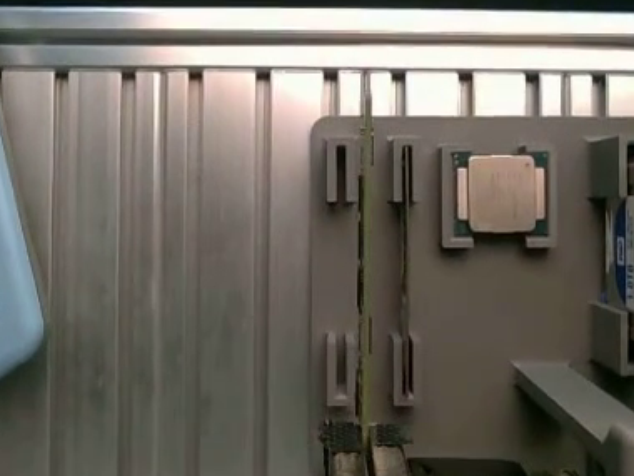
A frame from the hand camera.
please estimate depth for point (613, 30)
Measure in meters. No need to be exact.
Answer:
roughly 0.38 m
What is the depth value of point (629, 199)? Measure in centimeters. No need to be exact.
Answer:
roughly 34 cm
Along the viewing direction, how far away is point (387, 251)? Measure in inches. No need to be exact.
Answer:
roughly 15 in
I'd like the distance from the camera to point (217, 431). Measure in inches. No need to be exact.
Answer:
roughly 15 in
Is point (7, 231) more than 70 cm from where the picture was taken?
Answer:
no
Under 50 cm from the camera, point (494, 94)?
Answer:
yes
